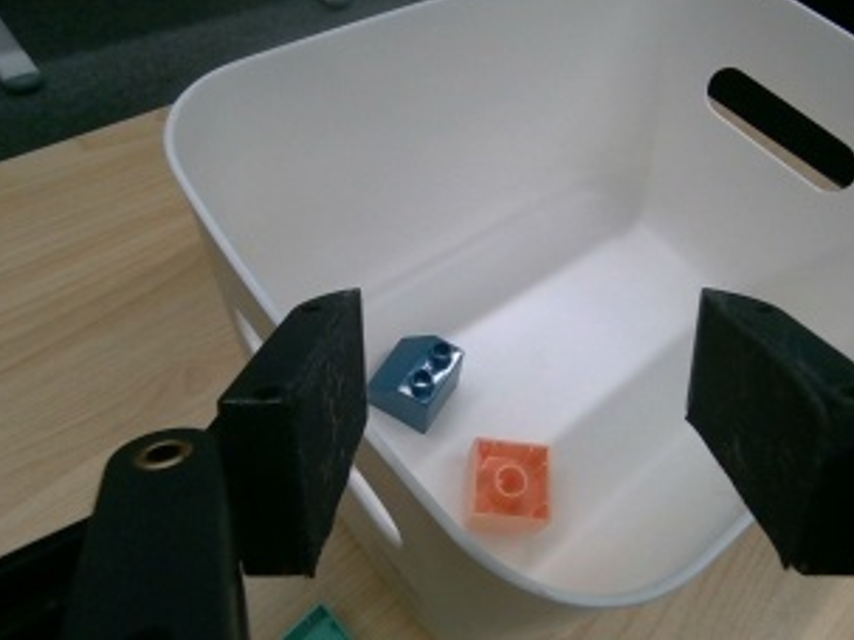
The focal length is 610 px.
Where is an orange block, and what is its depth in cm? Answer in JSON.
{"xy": [508, 463], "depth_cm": 25.8}
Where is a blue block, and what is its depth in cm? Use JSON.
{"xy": [415, 379], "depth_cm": 25.9}
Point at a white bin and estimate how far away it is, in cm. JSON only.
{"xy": [472, 156], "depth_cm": 29.3}
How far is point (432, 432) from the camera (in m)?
0.28
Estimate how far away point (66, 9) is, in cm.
140.4
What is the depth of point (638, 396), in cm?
30.4
